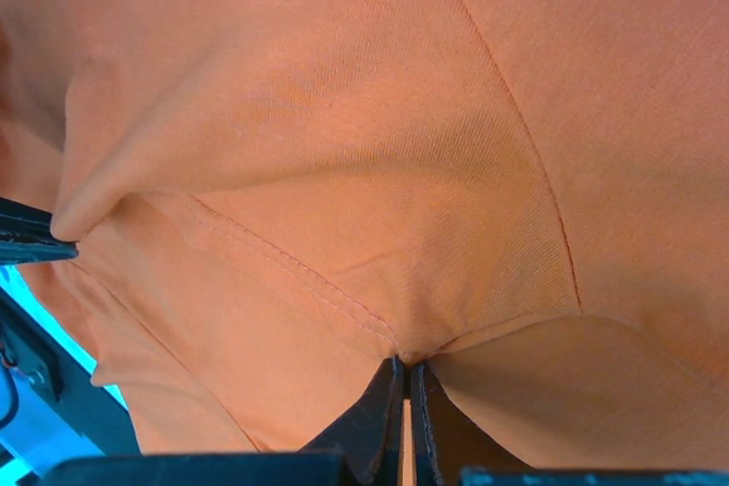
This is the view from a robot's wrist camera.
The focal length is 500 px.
the orange t-shirt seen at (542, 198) left/right of gripper: Right
